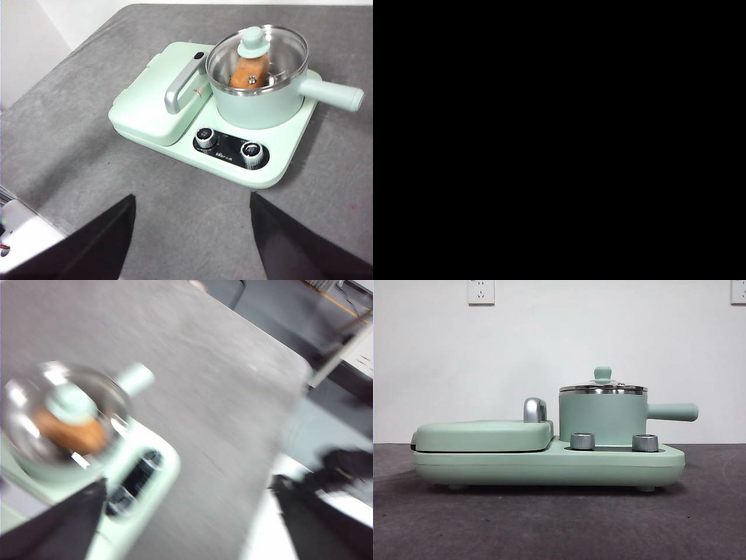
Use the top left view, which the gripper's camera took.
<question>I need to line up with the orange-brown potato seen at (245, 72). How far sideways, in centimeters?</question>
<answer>Right: 8.5 centimeters</answer>
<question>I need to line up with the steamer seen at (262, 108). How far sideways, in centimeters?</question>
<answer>Right: 10.8 centimeters</answer>
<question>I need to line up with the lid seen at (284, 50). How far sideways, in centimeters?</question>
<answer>Right: 15.5 centimeters</answer>
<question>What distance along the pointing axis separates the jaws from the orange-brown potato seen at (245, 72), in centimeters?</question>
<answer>Around 32.2 centimeters</answer>
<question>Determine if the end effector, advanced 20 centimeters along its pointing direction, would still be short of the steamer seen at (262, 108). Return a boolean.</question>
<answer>True</answer>
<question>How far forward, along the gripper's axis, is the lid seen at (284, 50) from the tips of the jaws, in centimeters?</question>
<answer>Around 35.3 centimeters</answer>
